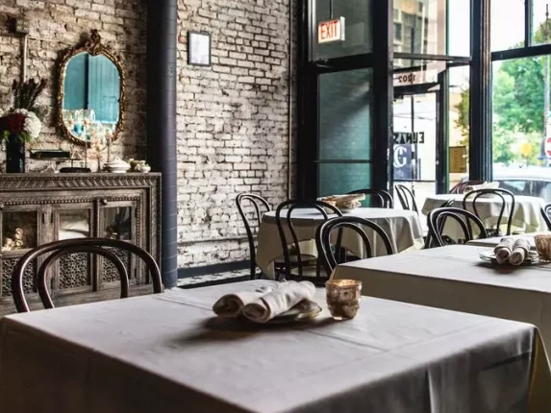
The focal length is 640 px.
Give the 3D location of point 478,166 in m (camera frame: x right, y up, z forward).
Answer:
(2.43, 0.47, 7.43)

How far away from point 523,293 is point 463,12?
6415 millimetres

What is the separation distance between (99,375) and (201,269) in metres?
5.85

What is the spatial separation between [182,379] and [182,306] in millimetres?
583

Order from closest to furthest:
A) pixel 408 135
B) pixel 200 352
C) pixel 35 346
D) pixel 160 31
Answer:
pixel 200 352, pixel 35 346, pixel 160 31, pixel 408 135

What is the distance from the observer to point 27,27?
5.79m

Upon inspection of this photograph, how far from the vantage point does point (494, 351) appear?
4.24ft

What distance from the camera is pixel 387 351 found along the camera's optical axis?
3.99 feet

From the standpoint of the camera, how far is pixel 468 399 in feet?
4.06

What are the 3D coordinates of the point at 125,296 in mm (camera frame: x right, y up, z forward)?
(-526, -316, 2364)

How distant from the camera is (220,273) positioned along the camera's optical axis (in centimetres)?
719

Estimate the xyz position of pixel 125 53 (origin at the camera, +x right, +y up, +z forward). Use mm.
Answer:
(-1477, 1529, 6472)

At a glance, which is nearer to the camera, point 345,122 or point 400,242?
point 400,242

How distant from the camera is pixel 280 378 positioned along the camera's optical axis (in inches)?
42.6

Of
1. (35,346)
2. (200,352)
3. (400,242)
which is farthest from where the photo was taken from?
(400,242)

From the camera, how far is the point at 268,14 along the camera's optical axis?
759cm

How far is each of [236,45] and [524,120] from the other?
352 cm

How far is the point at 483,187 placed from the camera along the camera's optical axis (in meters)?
6.54

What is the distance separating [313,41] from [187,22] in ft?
5.62

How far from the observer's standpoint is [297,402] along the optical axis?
0.98 m

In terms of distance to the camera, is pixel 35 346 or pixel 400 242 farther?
pixel 400 242

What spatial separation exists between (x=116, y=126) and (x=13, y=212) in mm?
1563
